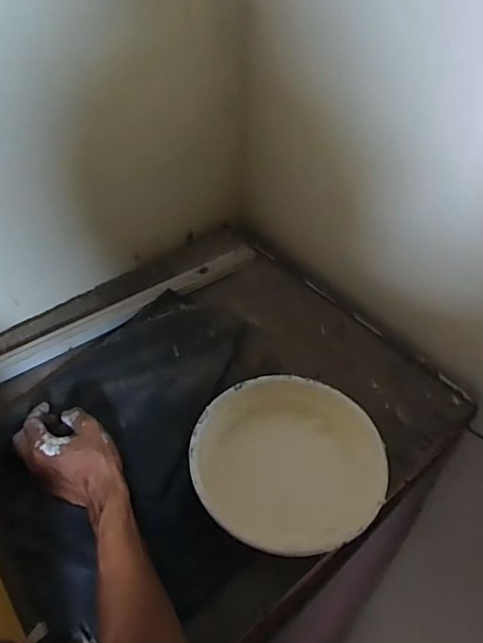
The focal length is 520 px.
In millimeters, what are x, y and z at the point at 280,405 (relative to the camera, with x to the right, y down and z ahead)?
(45, 95, 585)

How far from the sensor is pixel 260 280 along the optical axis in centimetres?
79.3

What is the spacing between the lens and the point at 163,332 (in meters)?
0.68

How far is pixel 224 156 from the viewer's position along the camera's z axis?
0.82m

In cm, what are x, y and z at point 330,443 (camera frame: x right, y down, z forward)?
(10.1, 13.7, 58.3)

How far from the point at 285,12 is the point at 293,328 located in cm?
41.7

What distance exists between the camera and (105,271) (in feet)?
2.66

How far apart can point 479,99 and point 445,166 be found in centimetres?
7.8

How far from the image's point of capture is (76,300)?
2.580 ft

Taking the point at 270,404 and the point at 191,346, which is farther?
the point at 191,346

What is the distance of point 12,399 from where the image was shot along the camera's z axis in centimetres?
63.1

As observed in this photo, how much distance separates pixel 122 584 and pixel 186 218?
57.7 cm

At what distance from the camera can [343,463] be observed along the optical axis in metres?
0.58

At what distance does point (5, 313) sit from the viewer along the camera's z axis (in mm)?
712

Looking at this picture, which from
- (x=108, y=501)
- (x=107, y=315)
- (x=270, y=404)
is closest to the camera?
(x=108, y=501)

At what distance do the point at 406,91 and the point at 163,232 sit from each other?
0.43 metres

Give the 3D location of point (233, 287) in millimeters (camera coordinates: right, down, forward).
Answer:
(-12, -51, 782)

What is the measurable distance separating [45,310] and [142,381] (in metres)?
0.22

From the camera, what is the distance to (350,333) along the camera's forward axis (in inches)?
28.23

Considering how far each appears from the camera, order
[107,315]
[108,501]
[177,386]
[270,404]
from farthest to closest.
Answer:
[107,315], [177,386], [270,404], [108,501]

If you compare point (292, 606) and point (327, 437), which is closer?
point (292, 606)

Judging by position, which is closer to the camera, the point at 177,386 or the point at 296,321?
the point at 177,386

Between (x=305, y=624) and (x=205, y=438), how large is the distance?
1.337 ft
